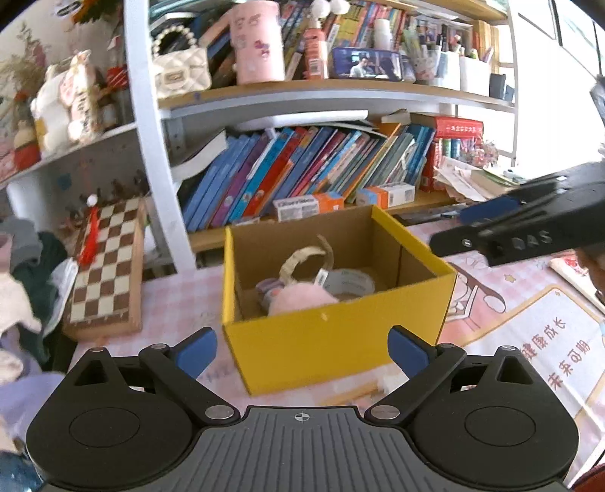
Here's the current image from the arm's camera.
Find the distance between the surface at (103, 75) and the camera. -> About 15.4 inches.
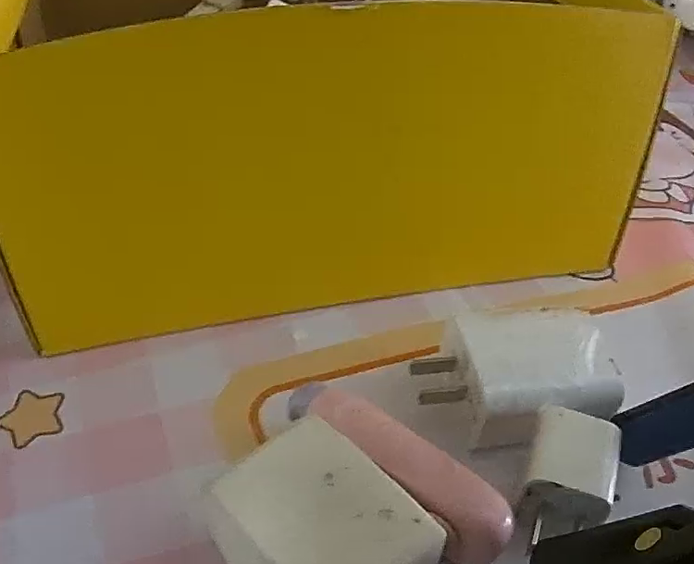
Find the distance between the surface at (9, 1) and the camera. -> About 9.8 inches.
